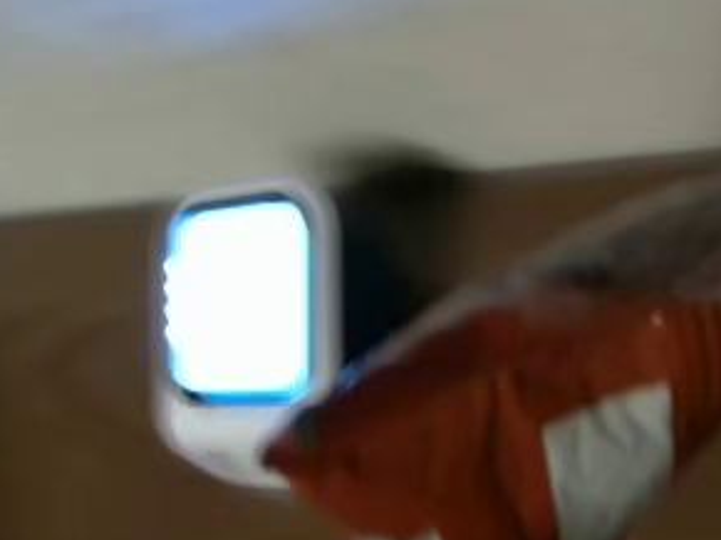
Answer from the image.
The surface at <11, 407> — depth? 0.502 m.
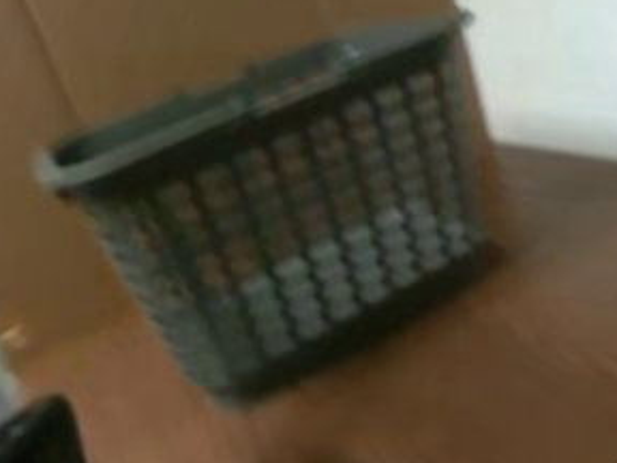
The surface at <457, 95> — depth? 0.677 m.
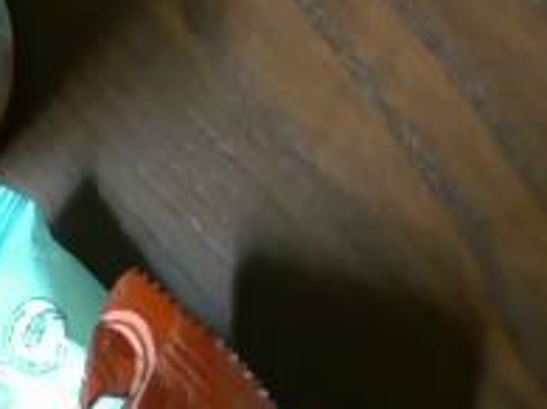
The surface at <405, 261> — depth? 0.185 m.
